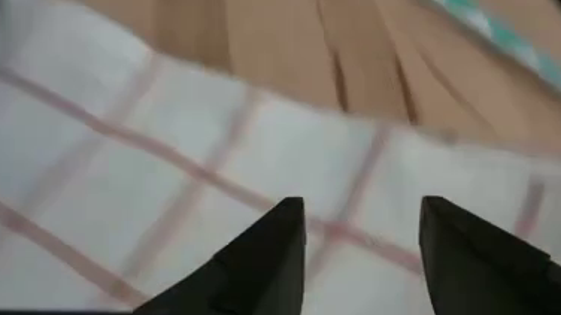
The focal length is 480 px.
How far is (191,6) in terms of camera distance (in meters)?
0.309

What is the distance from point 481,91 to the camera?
0.241 metres

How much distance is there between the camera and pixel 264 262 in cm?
7.3

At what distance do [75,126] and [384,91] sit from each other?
0.164m

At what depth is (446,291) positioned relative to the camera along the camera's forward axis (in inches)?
3.40

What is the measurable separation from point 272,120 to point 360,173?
0.055 metres

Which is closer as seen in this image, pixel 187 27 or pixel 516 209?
pixel 516 209

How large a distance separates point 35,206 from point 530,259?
22.4 cm

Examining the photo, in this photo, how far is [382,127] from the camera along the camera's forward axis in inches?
9.28

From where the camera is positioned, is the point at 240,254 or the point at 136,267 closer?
the point at 240,254

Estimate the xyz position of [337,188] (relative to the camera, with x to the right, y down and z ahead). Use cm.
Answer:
(2.6, 1.4, 21.9)

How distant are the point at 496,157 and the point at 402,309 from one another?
0.085 m

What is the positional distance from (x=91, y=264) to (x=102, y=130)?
0.076 metres

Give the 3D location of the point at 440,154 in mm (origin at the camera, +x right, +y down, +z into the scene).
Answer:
(75, -1, 222)

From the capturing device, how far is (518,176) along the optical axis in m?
0.211

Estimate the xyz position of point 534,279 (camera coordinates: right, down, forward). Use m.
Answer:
(0.035, 0.017, 0.065)

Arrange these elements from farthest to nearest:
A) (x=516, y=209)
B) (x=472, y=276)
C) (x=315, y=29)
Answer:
1. (x=315, y=29)
2. (x=516, y=209)
3. (x=472, y=276)

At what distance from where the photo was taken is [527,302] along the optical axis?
6.0 centimetres

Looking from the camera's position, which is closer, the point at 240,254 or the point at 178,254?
the point at 240,254

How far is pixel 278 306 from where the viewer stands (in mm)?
75

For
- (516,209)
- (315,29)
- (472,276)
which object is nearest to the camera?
(472,276)

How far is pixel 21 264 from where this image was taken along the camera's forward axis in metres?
0.217

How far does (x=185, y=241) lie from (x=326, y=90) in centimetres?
10.5
